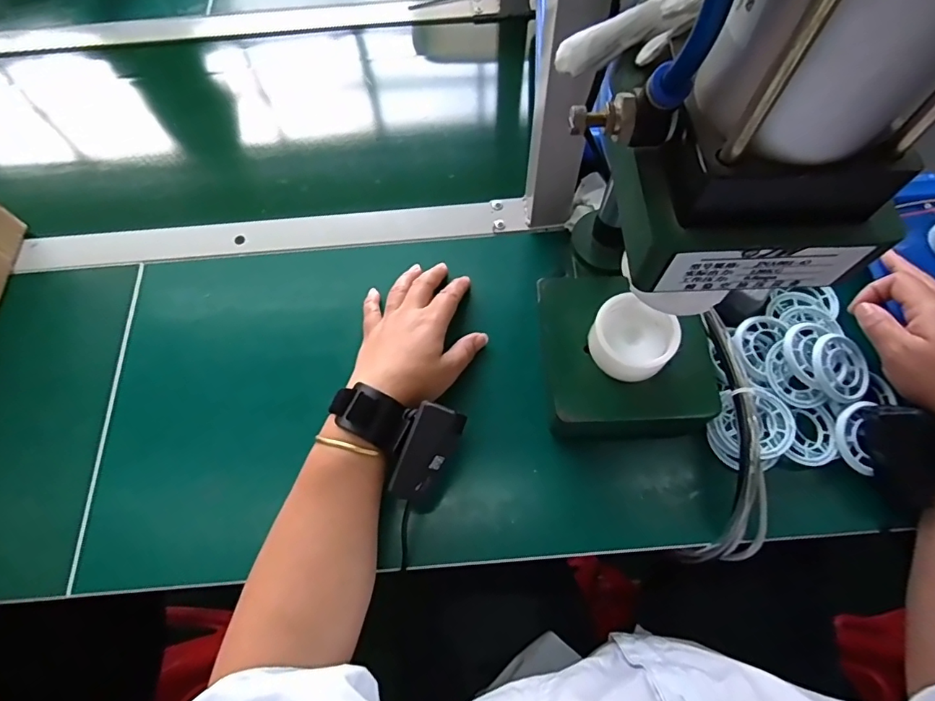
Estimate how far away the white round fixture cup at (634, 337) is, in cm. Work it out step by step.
Opposite edges: (596, 314), (674, 355)
Physical size ≈ 6.8 cm
Size in pixels = √((674 − 596)² + (355 − 314)²) = 88 px
Focal length ≈ 490 px
Distance from the camera = focal length × physical size / size in pixels = 490 × 6.8 / 88 = 37.9 cm
